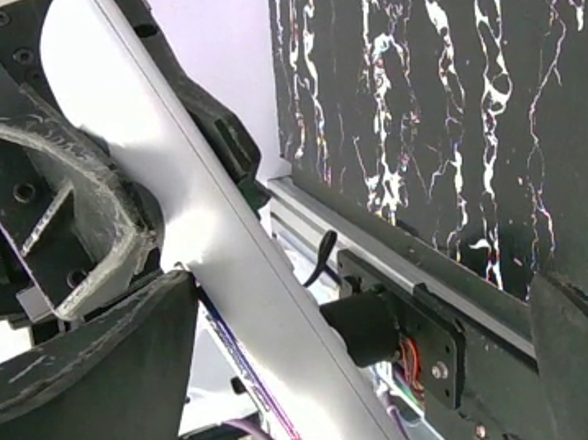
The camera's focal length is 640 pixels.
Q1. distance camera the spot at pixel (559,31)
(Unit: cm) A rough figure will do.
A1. about 33 centimetres

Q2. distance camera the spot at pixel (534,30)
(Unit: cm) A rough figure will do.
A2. about 34 centimetres

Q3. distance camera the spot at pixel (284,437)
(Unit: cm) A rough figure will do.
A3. about 16 centimetres

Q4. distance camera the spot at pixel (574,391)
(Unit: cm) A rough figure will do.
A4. about 11 centimetres

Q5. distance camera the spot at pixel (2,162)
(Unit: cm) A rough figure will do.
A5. about 20 centimetres

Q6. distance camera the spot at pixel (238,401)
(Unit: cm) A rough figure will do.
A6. about 49 centimetres

